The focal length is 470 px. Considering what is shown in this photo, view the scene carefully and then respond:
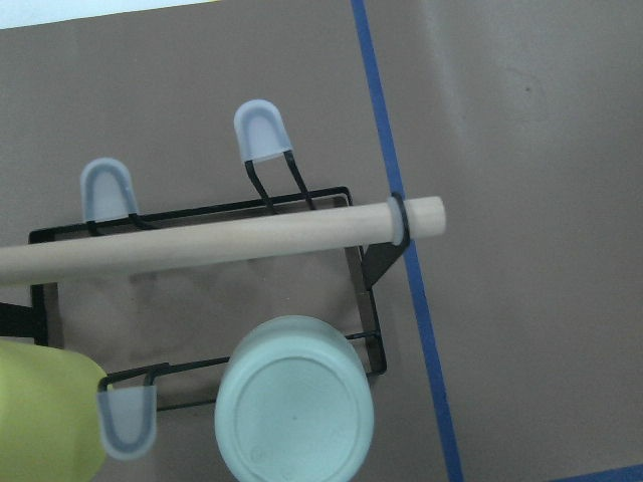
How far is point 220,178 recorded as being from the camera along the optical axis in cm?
34.9

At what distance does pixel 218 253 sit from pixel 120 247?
0.033 meters

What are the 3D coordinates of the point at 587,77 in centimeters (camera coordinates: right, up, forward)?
(21.0, 13.1, 36.7)

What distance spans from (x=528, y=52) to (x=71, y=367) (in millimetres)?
382

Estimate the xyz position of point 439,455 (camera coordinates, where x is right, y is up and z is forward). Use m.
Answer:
(0.078, -0.141, 0.309)

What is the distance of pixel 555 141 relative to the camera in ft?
1.166

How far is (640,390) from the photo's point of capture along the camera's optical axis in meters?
0.318

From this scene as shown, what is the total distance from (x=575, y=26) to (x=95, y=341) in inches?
17.32

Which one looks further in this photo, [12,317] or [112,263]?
[12,317]

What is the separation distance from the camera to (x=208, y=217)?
34.3 cm

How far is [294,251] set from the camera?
15.9 centimetres

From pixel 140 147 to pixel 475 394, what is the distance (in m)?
0.302

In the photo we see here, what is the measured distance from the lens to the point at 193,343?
1.058 feet

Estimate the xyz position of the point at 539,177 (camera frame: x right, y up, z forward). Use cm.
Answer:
(16.3, 4.9, 35.0)

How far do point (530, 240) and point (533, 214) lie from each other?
20mm

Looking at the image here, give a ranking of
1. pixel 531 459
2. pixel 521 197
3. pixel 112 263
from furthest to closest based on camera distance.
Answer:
pixel 521 197, pixel 531 459, pixel 112 263

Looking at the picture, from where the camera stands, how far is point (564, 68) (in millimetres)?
368

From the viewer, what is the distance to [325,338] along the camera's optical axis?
18.0cm

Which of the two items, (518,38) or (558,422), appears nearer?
(558,422)

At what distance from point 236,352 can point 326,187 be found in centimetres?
18.4

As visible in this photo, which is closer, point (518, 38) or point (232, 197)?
point (232, 197)

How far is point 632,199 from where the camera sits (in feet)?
1.136

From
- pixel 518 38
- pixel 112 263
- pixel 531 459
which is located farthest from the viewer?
pixel 518 38
